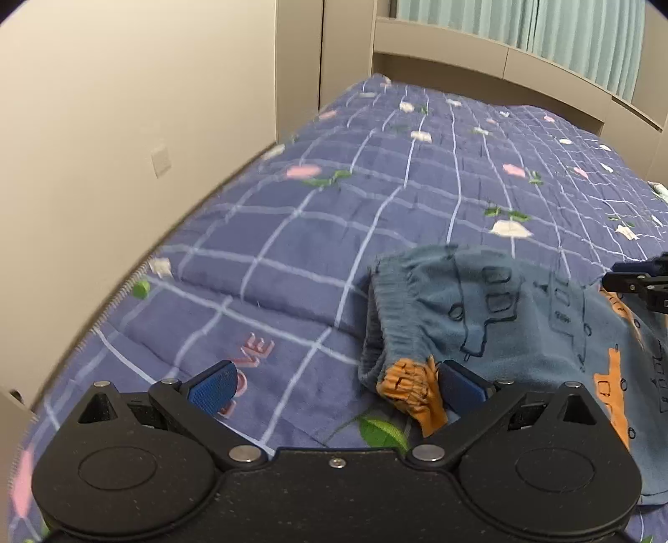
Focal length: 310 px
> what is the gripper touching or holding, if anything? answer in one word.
clothing
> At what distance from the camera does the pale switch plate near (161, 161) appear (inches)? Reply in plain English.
The pale switch plate near (161, 161) sits about 37 in away.
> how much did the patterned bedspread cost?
i can't tell its price from a photo.
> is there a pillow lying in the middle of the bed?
no, there's no pillow in the middle of the bed.
